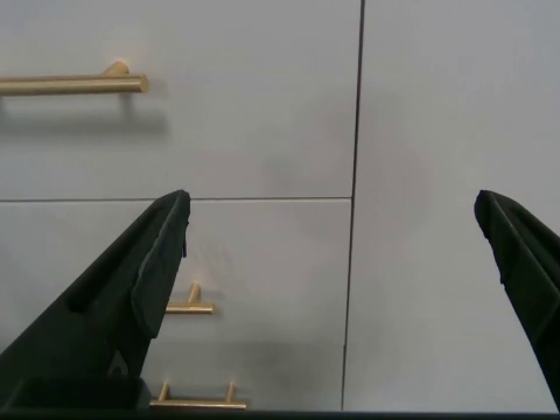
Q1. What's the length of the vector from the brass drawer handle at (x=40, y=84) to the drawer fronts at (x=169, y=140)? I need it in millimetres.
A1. 77

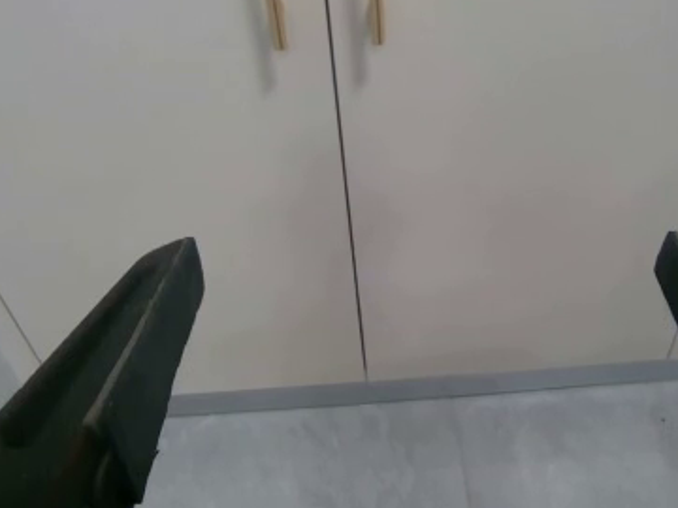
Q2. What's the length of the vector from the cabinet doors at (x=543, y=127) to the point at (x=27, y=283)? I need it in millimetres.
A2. 573

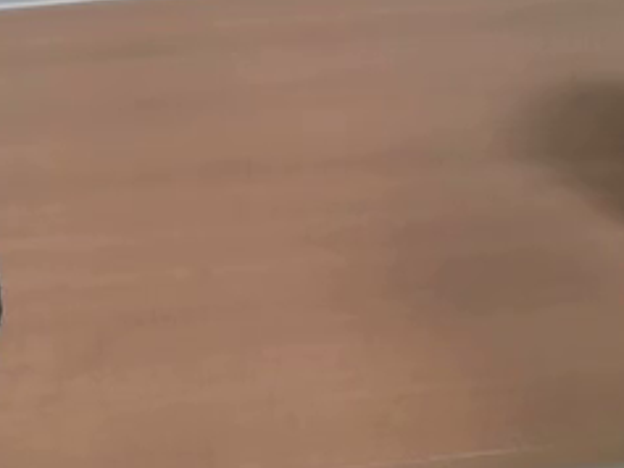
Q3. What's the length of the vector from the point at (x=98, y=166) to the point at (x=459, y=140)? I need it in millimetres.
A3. 250

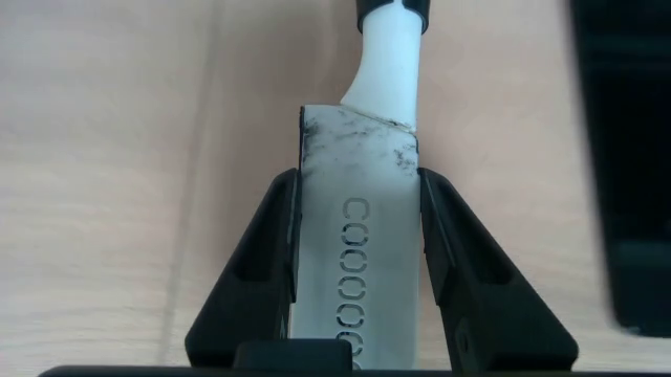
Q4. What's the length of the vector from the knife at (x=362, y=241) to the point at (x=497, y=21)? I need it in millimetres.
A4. 170

